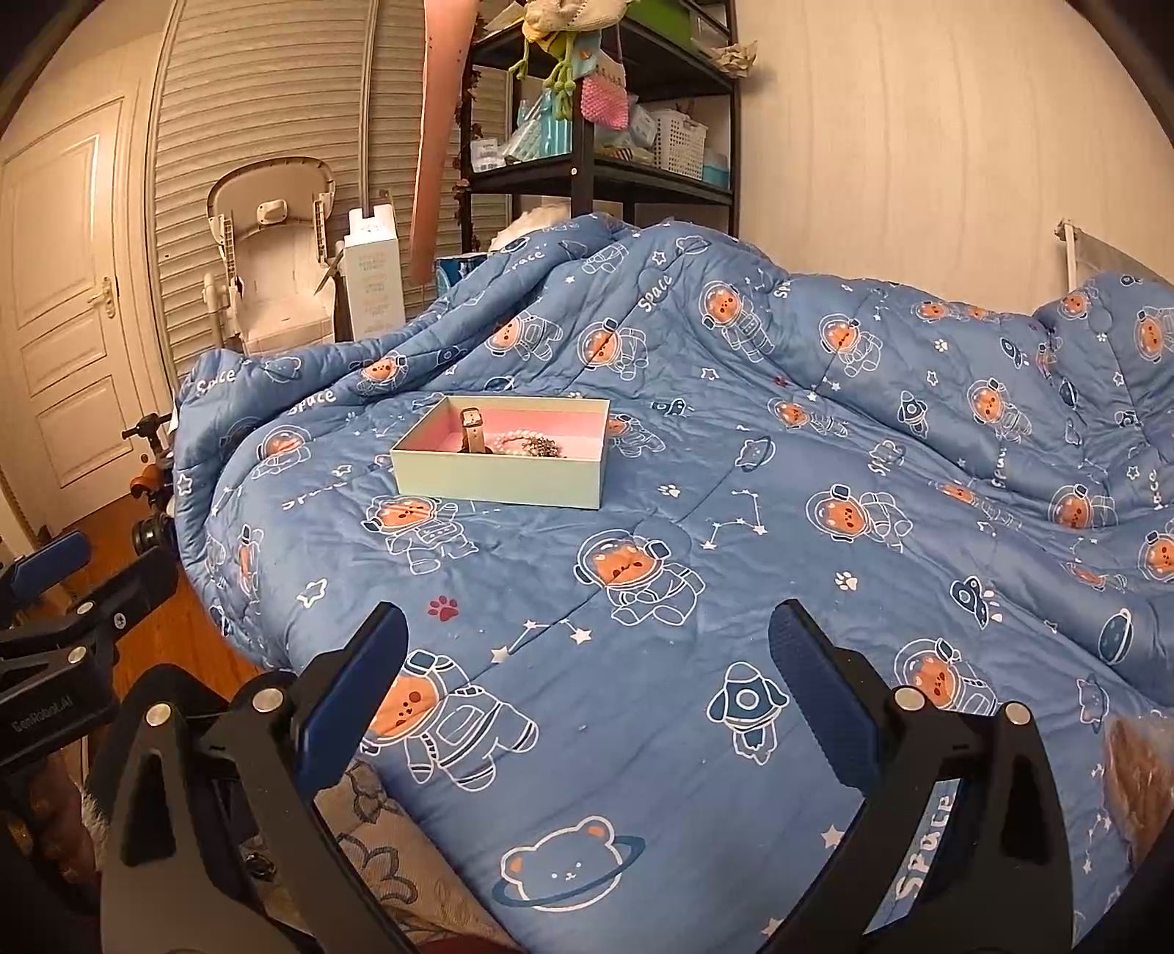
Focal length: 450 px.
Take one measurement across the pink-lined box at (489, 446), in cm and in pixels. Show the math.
True size ≈ 21.9 cm
Opposite edges: (399, 440), (605, 454)
Apparent size = √((605 − 399)² + (454 − 440)²) = 206 px
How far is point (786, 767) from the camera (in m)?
0.185
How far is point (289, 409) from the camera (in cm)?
53.0
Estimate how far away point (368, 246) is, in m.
0.737
